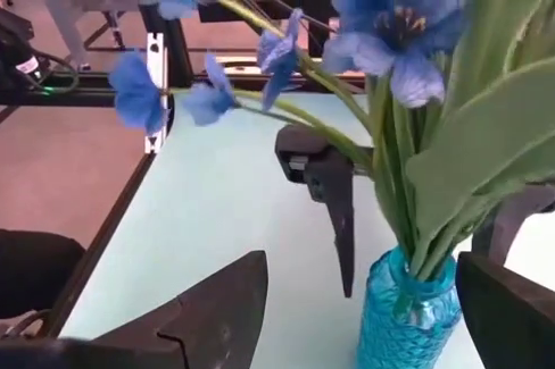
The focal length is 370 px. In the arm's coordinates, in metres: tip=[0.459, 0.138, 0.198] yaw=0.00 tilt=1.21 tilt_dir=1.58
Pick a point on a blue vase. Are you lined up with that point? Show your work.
Blue vase: pixel (404, 329)
Spot straight below the gripper: below the image
Offset right in the image ≈ 0.026 m
Offset up in the image ≈ 0.028 m
Image right, in the arm's axes = (cos(yaw), sin(yaw)) = (cos(0.00), sin(0.00)) = (1.000, 0.000)
Image up, in the arm's axes = (-sin(yaw), cos(yaw)) = (0.000, 1.000)
Move = offset right × image right + offset up × image up = 0.026 × (1.000, 0.000) + 0.028 × (0.000, 1.000) = (0.026, 0.028) m
Target = tip + move = (0.459, 0.138) + (0.026, 0.028) = (0.485, 0.166) m
Length of the move = √(0.026² + 0.028²) = 0.038 m
Lined up (within 0.02 m)? 0.038 ≥ 0.02, so no
